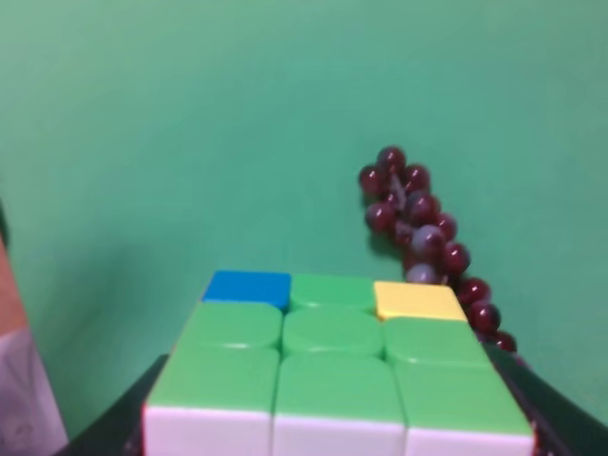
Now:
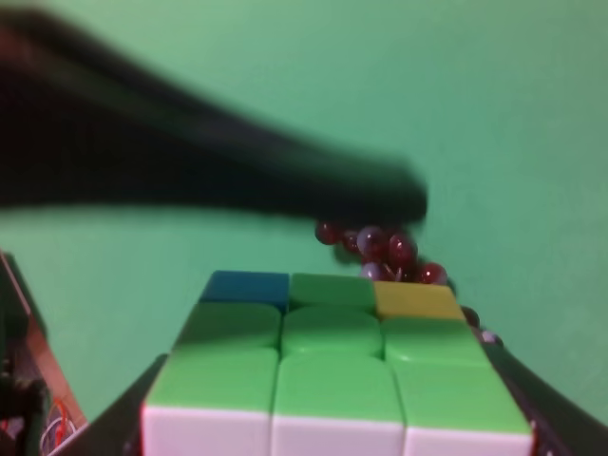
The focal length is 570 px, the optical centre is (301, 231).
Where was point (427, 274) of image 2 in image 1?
[474, 288]
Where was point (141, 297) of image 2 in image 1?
[137, 233]
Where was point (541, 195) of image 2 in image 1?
[598, 238]
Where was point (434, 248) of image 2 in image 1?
[479, 262]
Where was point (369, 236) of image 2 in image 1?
[429, 236]
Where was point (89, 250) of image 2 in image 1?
[84, 164]
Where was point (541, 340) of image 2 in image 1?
[565, 379]
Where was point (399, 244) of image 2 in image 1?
[454, 252]
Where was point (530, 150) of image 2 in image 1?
[598, 191]
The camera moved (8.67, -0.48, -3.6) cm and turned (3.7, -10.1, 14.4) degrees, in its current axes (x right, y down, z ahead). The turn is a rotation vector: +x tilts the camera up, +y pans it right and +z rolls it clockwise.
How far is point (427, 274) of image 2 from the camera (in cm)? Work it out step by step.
Same point in image 1: (474, 288)
Lens distortion: small
With the camera's turn undone = (474, 288) rotated by (-3.7, 10.1, -14.4) degrees = (606, 269)
Parallax in x = 606 - 427 = 179 px
Pixels from centre = 606 - 301 = 305 px
Depth = (focal length * move right - pixels from centre * move ahead) / parallax = (570 * 8.67 - 305 * (-3.6)) / 179 = (4941.9 - (-1098)) / 179 = 6039.9 / 179 = 33.7 cm
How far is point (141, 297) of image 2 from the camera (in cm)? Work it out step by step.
Same point in image 1: (137, 233)
Lens distortion: small
With the camera's turn undone = (137, 233) rotated by (-3.7, 10.1, -14.4) degrees = (250, 296)
Parallax in x = 250 - 141 = 109 px
Pixels from centre = 250 - 301 = -51 px
Depth = (focal length * move right - pixels from centre * move ahead) / parallax = (570 * 8.67 - (-51) * (-3.6)) / 109 = (4941.9 - 183.6) / 109 = 4758.3 / 109 = 43.7 cm
